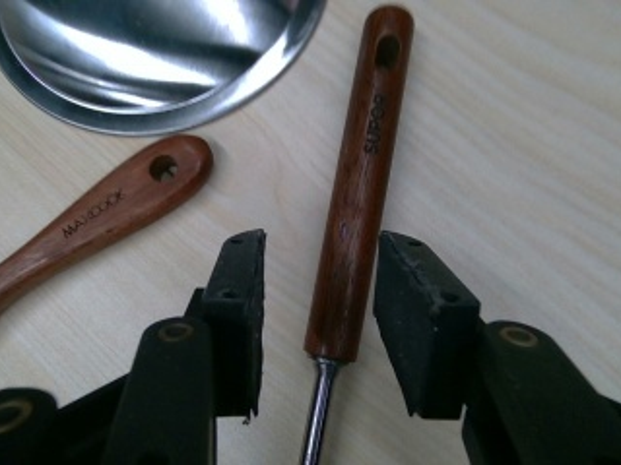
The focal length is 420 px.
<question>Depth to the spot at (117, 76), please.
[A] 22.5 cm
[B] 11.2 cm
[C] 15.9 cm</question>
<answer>[C]</answer>
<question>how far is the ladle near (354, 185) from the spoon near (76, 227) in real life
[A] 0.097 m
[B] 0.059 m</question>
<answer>[A]</answer>
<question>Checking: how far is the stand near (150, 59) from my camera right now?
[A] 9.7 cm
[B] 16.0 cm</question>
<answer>[B]</answer>
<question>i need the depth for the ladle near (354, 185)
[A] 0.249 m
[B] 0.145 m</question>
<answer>[B]</answer>
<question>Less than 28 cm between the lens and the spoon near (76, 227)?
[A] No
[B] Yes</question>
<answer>[B]</answer>
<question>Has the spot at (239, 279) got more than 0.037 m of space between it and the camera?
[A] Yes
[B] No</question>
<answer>[A]</answer>
